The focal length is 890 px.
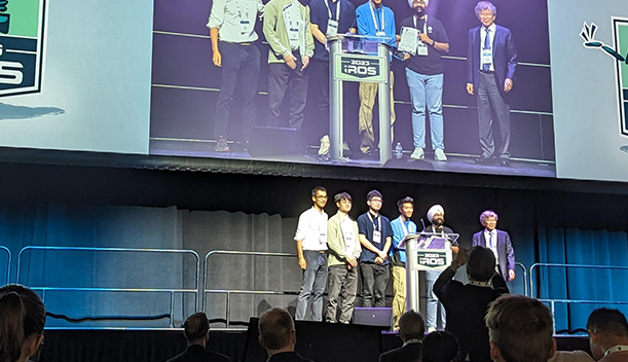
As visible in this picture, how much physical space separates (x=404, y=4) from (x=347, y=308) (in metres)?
3.01

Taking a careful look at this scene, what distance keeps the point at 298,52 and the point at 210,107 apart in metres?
1.01

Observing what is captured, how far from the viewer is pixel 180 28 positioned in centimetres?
814

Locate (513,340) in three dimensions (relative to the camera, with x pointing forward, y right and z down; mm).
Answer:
(1939, 431, 345)

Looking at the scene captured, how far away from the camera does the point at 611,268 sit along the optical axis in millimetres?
10676

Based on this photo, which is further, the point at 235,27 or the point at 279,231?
the point at 279,231

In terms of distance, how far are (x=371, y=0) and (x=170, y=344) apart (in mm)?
3773

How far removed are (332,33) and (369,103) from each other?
0.76 metres

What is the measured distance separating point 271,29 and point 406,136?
164 centimetres

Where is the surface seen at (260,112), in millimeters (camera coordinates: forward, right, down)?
(8281, -498, -637)

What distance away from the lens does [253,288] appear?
978 cm

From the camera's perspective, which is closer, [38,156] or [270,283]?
[38,156]

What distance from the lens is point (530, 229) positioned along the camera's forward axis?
35.1 ft

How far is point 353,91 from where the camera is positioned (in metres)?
8.46

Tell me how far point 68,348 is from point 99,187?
2.72m

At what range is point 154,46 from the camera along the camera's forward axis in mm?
8050

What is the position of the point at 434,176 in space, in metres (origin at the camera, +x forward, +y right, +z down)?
(8.70, 1.17, -0.05)

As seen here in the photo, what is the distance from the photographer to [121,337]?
7425 mm

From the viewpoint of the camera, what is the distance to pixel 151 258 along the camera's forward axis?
9.74 metres

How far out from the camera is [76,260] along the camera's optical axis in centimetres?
950
